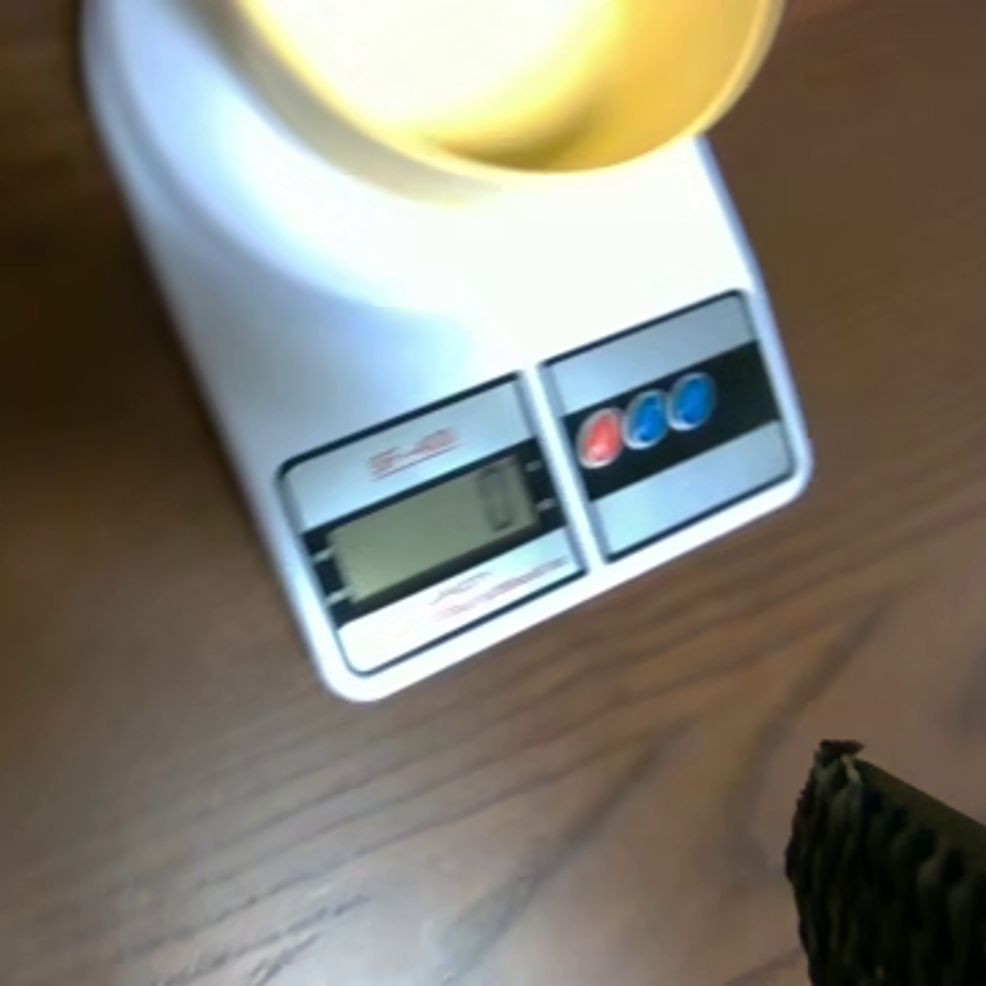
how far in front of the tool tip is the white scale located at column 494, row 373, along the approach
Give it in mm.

142 mm

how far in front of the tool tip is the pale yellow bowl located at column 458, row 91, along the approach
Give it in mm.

158 mm

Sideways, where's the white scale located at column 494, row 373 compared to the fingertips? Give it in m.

Right by 0.030 m

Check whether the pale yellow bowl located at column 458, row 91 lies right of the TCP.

Yes

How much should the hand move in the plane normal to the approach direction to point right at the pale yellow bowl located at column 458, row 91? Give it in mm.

Right by 20 mm / up by 65 mm

